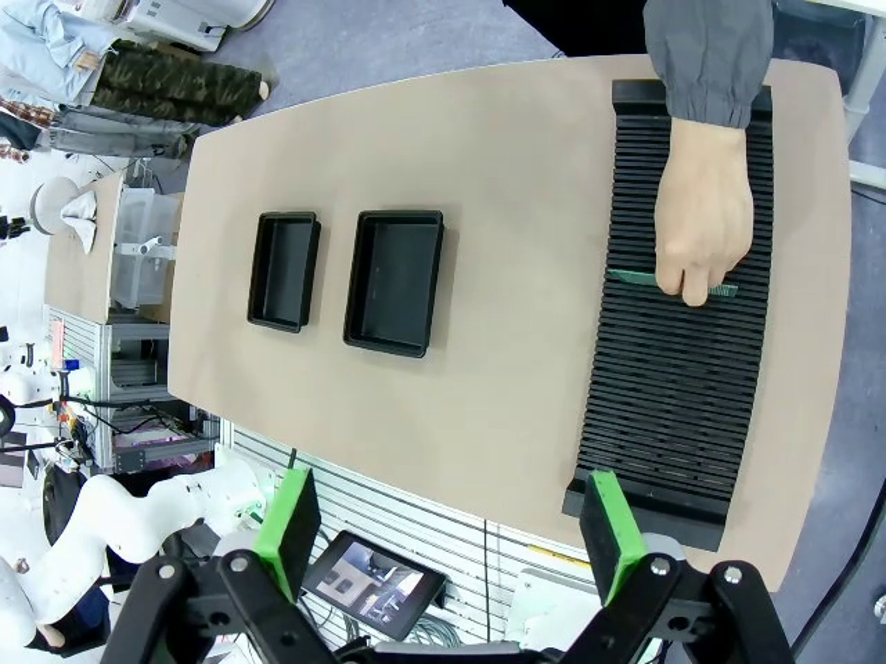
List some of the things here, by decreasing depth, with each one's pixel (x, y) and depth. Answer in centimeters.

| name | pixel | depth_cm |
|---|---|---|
| gray pants | [93, 130] | 200.1 |
| clear plastic bin | [144, 215] | 186.3 |
| camouflage pants | [136, 79] | 162.6 |
| white cloth | [79, 213] | 161.1 |
| black plastic tray | [287, 244] | 79.6 |
| black tablet | [382, 589] | 79.5 |
| black plastic tray | [393, 274] | 68.3 |
| black slotted rack | [672, 390] | 47.5 |

